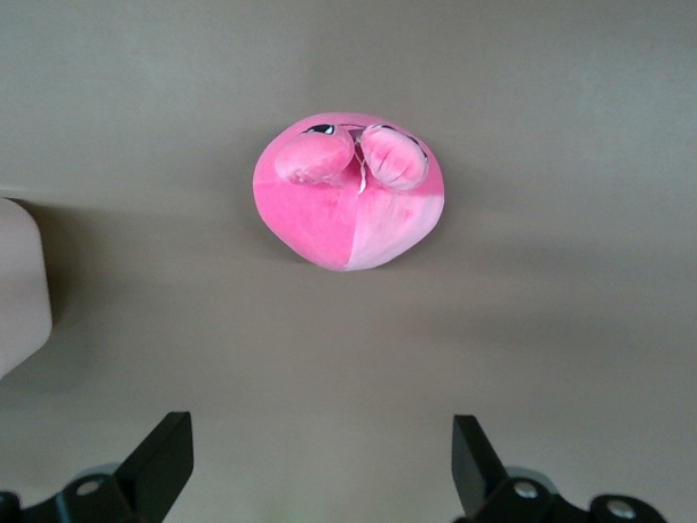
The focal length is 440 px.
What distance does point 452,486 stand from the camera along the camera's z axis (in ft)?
1.955

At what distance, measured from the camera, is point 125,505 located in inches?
4.26

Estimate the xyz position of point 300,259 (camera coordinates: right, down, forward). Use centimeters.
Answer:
(-5.6, -0.3, 52.4)

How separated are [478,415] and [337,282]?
25.6 centimetres

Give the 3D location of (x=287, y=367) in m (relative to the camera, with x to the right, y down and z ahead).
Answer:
(-0.077, 0.135, 0.561)

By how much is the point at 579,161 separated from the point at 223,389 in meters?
0.508

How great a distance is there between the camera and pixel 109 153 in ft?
1.649

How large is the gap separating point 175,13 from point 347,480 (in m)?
0.601

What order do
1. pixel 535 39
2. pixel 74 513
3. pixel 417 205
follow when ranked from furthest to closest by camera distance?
1. pixel 535 39
2. pixel 417 205
3. pixel 74 513

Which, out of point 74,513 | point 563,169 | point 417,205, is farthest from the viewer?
point 563,169

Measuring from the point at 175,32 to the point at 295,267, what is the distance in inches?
11.10

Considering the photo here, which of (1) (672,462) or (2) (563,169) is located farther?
(1) (672,462)

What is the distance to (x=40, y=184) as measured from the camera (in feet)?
1.689

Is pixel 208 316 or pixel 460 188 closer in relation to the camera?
pixel 460 188

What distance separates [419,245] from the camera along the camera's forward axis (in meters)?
0.514

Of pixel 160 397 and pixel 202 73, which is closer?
pixel 202 73

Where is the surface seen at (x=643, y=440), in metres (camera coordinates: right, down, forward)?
(0.387, 0.234, 0.565)

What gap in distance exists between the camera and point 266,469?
60.0cm

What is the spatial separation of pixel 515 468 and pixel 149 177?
583 mm

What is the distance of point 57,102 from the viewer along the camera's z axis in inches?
19.34

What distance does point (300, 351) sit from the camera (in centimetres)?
55.4

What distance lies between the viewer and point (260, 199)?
411 mm

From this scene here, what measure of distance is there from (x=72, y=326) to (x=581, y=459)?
682 millimetres
